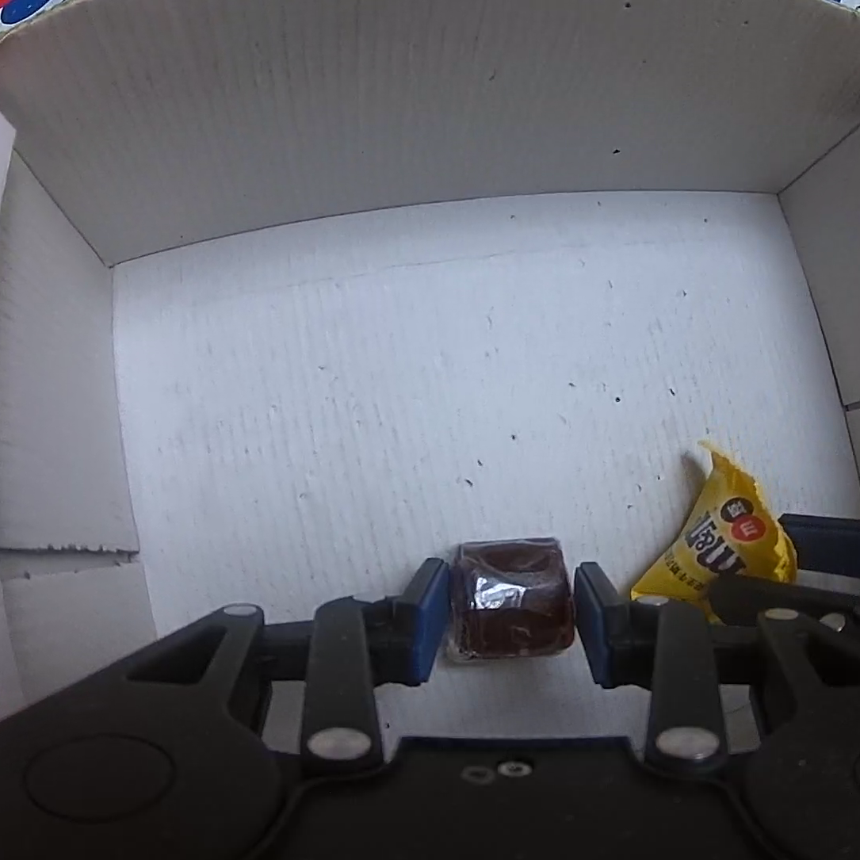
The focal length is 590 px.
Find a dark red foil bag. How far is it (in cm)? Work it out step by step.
Position in the image: (509, 589)
Edges: (507, 540), (513, 656)
Span in pixels = √((513 - 507)² + (656 - 540)²) = 116 px
Physical span ≈ 3.1 cm
Depth = focal length · physical span / span in pixels = 590 · 3.1 / 116 = 15.8 cm
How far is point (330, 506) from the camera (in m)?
0.170
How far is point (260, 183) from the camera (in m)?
0.151
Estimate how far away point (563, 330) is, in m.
0.196
